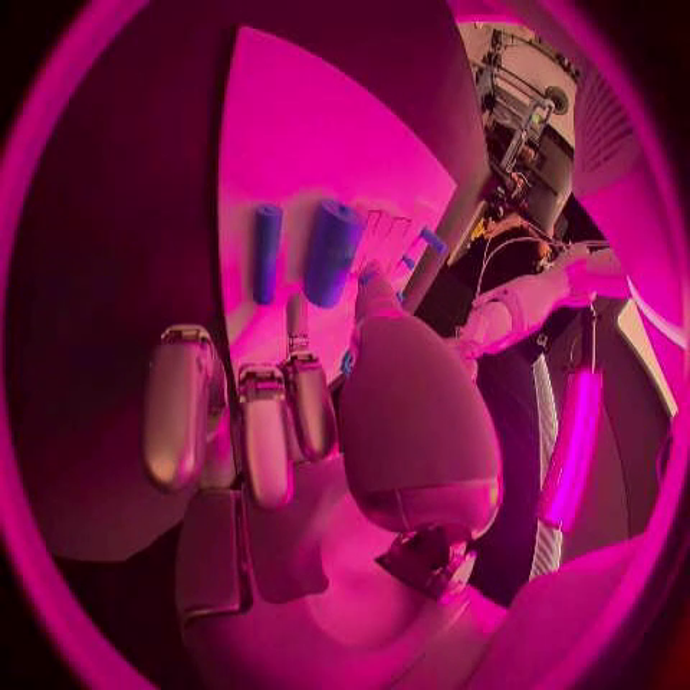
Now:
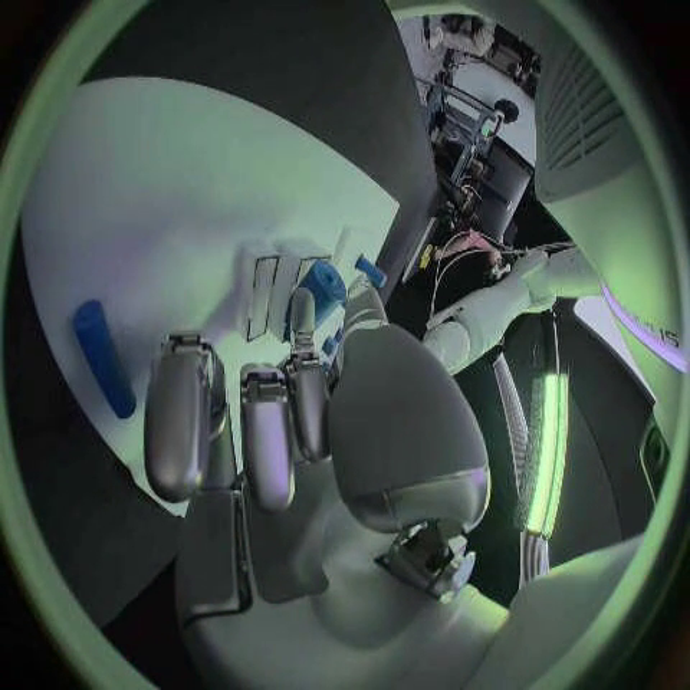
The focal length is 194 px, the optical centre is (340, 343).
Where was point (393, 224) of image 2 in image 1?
[450, 203]
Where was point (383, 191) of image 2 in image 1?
[442, 169]
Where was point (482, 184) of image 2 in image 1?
[532, 172]
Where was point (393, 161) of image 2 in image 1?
[454, 146]
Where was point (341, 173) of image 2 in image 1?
[419, 153]
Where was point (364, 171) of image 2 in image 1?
[434, 154]
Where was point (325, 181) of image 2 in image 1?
[409, 159]
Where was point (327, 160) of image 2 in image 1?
[412, 143]
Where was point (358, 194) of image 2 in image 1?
[428, 172]
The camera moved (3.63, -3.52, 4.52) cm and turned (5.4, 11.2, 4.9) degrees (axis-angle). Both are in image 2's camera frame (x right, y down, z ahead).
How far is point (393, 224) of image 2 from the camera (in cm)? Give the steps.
Match in image 1: (450, 203)
Lens distortion: too large to triangulate
Estimated depth ≈ 31.8 cm
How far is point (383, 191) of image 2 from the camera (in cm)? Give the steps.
Match in image 1: (442, 169)
Lens distortion: too large to triangulate
Estimated depth ≈ 22.1 cm
